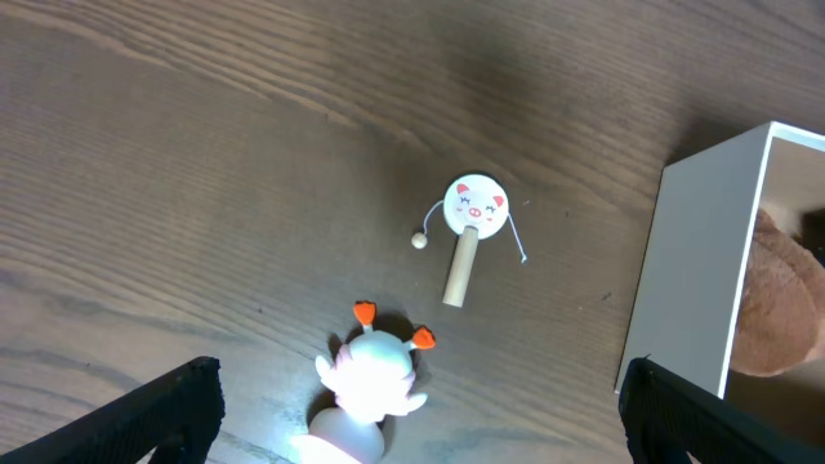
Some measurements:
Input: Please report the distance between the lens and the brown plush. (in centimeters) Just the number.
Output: 25.5
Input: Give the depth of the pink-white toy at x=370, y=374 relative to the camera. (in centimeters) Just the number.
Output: 26.8
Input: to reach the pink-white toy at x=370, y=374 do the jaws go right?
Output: nope
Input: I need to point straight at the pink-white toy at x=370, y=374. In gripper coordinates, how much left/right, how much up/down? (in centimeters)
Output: 2.9 left / 12.8 down
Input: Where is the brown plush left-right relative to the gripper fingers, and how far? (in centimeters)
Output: 22.5 right
